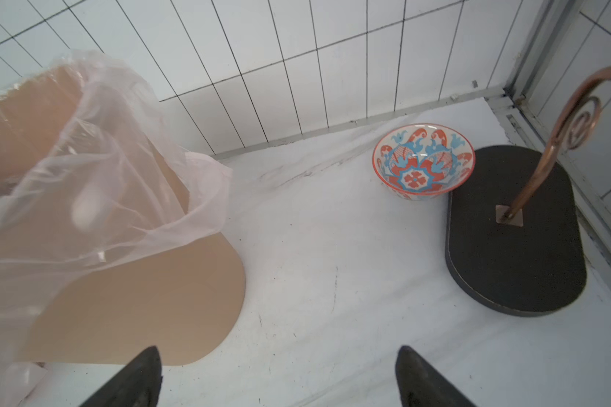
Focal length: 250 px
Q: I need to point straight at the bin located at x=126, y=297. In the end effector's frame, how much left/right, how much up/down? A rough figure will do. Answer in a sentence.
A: In gripper coordinates, pointing the fingers straight at the bin located at x=126, y=297 calls for a shift of 0.12 m to the left and 0.05 m down.
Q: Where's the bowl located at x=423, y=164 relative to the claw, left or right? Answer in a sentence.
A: Relative to the end effector, the bowl located at x=423, y=164 falls on the right.
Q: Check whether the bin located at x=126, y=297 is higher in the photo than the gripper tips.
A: Yes.
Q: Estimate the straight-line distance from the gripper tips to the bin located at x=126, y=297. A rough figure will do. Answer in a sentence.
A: Measured at the fingertips, my distance to the bin located at x=126, y=297 is 0.15 m.
